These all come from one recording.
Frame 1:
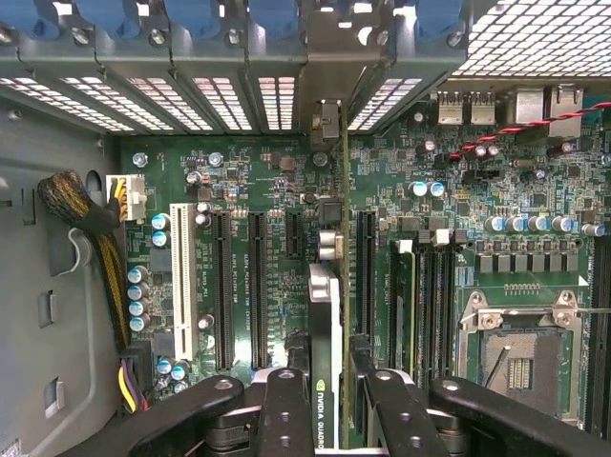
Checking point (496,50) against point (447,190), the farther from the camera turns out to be point (447,190).
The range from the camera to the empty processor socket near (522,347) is 0.22 m.
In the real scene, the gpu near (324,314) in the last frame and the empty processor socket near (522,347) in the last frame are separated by 0.15 m, point to point.
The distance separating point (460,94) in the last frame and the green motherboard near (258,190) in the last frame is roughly 0.12 m.
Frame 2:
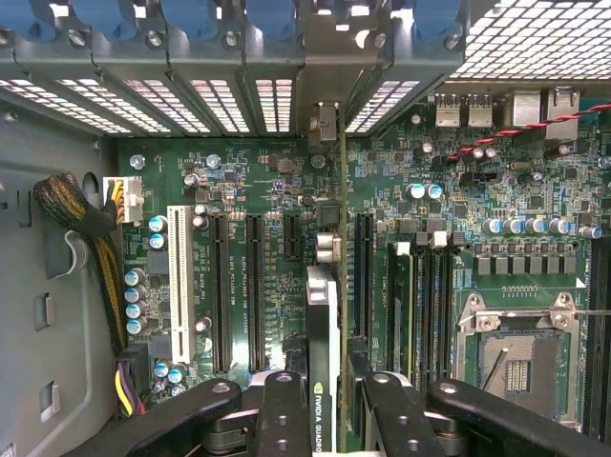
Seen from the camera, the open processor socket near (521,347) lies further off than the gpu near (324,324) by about 0.08 m.
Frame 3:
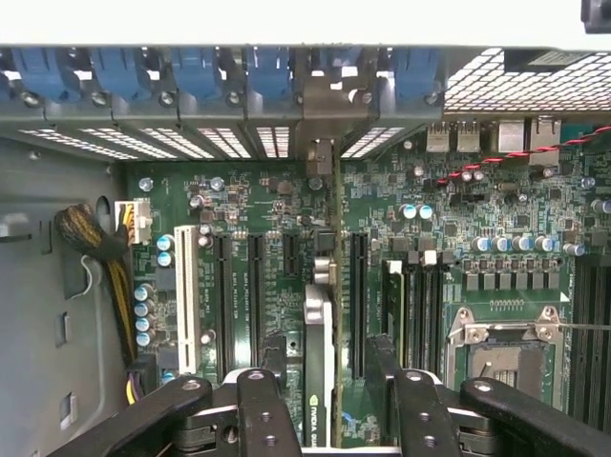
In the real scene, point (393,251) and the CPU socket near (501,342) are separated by 0.09 m, point to point.
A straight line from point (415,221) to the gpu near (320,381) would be 0.11 m long.
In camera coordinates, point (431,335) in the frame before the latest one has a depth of 0.22 m.
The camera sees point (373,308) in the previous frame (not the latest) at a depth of 0.22 m.
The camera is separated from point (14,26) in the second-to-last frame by 0.09 m.
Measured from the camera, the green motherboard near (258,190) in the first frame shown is 0.21 m away.
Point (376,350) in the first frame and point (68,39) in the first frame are 0.20 m apart.
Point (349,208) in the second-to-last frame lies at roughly 0.21 m from the camera.
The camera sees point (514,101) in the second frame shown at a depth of 0.19 m.
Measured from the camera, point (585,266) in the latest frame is 0.23 m away.
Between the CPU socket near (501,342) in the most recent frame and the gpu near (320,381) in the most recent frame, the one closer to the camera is the gpu.
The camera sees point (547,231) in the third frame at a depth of 0.23 m.
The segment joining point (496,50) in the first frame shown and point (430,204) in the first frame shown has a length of 0.09 m.
